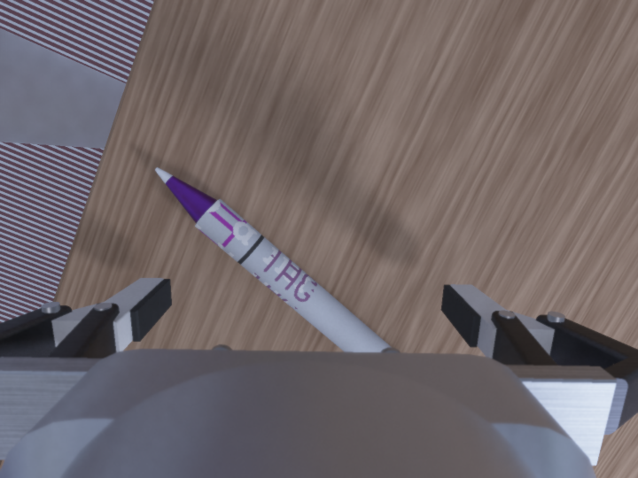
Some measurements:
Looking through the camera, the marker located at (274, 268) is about 14.5 cm away.
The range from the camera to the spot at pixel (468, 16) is 14.4 cm.
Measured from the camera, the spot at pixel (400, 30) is 14.4 cm away.
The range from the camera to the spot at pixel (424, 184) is 15.5 cm.
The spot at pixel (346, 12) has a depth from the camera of 14.1 cm.
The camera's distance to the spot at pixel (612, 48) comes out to 14.8 cm.
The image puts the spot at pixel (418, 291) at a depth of 16.4 cm.
